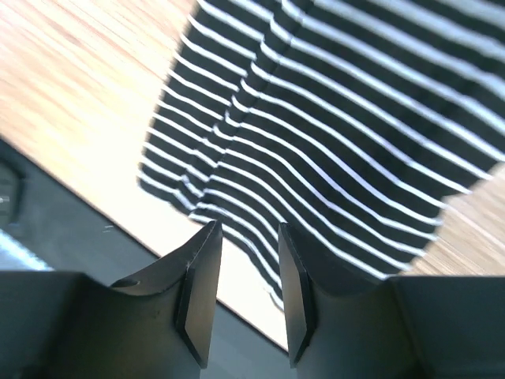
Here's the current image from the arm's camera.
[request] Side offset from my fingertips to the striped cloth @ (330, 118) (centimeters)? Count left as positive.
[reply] -3.9
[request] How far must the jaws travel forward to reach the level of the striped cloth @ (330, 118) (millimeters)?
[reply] 40
